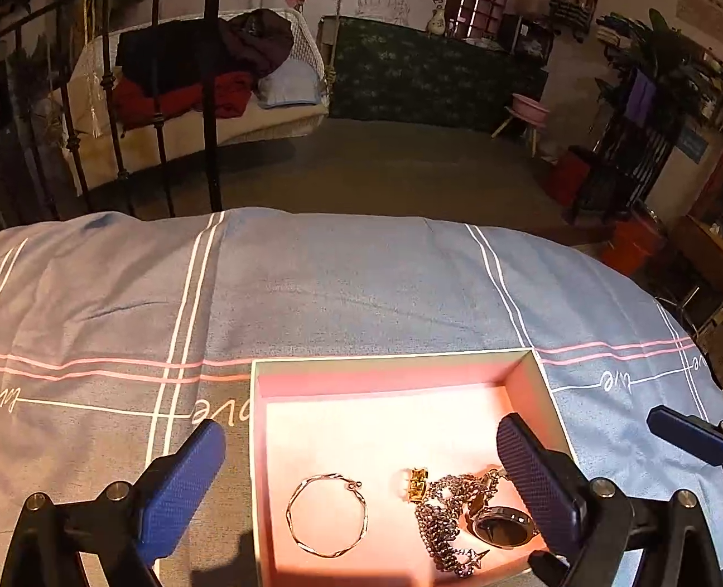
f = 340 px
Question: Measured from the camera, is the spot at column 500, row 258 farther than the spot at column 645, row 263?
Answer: no

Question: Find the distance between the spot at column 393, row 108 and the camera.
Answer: I'd say 221.9 cm.

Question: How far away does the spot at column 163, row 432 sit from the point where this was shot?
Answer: The camera is 20.6 cm from the spot at column 163, row 432.

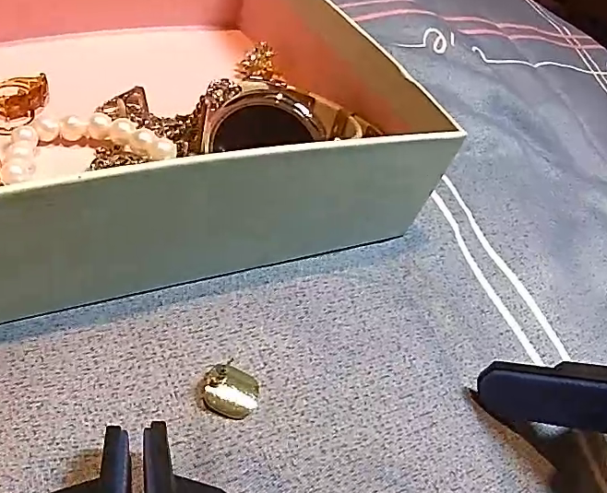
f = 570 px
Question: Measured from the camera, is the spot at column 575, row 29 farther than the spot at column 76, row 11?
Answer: yes

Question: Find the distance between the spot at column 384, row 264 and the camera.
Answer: I'd say 20.0 cm.

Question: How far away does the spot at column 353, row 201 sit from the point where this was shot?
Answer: The camera is 17.6 cm from the spot at column 353, row 201.

